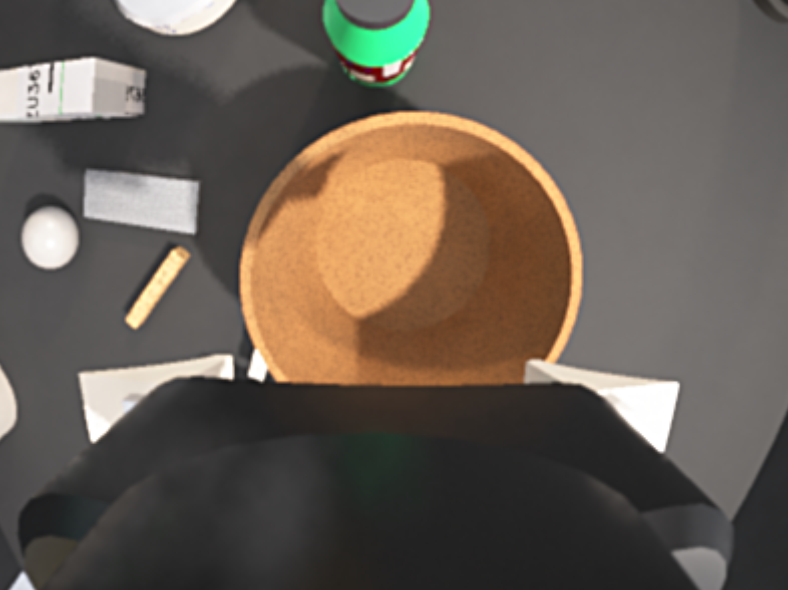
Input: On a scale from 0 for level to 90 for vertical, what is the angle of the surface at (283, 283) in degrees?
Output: Around 79 degrees
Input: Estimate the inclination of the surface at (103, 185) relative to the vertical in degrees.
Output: Around 90 degrees
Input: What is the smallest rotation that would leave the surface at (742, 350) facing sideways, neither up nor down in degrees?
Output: Around 90 degrees
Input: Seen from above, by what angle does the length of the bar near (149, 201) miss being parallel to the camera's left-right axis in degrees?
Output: Around 9 degrees
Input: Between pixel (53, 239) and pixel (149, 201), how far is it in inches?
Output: Around 2.9 inches
